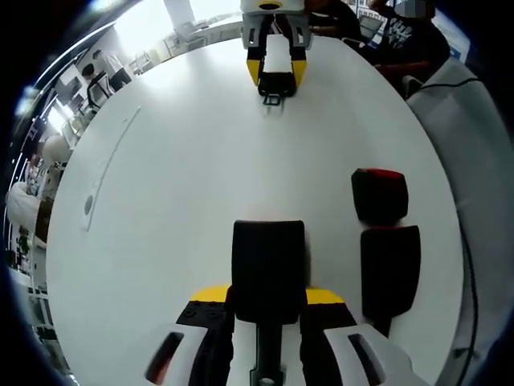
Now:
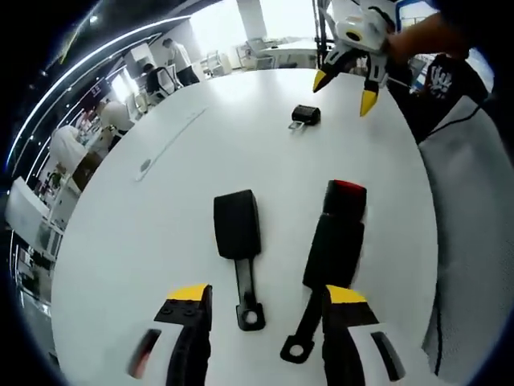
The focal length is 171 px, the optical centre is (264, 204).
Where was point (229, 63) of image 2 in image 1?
[158, 56]
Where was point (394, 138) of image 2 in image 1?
[381, 96]
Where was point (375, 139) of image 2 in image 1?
[364, 100]
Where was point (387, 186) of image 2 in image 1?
[400, 156]
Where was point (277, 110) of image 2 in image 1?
[231, 84]
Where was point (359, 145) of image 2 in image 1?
[352, 110]
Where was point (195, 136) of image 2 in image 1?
[133, 146]
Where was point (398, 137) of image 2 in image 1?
[383, 94]
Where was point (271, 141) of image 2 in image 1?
[239, 124]
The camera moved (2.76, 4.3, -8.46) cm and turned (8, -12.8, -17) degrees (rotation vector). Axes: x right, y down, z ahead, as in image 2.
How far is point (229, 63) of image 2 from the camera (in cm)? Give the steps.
Match in image 1: (158, 56)
Lens distortion: too large to triangulate
Depth ~ 296.5 cm
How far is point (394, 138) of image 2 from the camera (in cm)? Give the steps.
Match in image 1: (381, 96)
Lens distortion: too large to triangulate
Depth ~ 25.1 cm
